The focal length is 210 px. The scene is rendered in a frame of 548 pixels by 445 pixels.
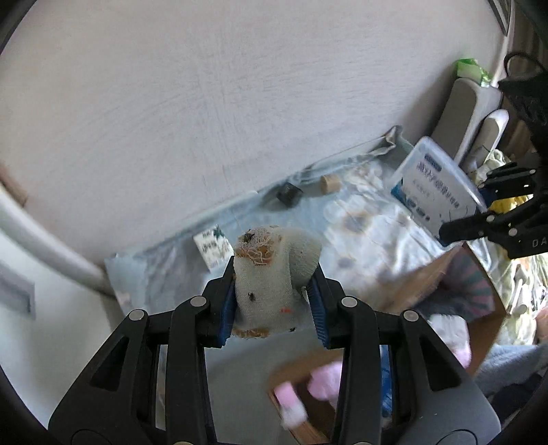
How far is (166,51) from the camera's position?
0.459 ft

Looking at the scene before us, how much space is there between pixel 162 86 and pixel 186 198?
0.594 feet

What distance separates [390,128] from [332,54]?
0.31 metres

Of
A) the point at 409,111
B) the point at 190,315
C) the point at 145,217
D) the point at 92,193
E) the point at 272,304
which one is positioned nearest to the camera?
the point at 190,315

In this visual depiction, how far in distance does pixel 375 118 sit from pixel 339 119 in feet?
0.40

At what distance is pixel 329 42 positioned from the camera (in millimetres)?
212

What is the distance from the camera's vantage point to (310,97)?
281 mm

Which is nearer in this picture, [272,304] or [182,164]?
[272,304]

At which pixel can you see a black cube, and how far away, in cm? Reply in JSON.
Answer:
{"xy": [289, 193], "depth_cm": 38.8}

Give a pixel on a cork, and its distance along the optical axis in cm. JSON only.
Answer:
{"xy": [331, 183], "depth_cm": 39.9}

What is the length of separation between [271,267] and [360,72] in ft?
1.16

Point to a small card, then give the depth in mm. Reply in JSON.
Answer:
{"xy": [212, 246], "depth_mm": 328}

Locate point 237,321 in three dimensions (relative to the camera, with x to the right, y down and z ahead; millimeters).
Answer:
(-17, 52, 92)

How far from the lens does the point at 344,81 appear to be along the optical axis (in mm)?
281

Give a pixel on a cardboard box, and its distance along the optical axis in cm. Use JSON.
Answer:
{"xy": [428, 284], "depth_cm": 19.8}

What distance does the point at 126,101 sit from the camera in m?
0.15

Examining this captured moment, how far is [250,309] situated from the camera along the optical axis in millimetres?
90

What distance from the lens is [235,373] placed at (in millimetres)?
236

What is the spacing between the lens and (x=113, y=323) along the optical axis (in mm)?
256

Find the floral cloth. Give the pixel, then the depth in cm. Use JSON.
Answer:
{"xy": [360, 240], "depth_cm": 35.2}

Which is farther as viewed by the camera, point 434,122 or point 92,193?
point 434,122

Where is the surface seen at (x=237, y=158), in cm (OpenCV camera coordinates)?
(-5.3, -8.3, 30.6)
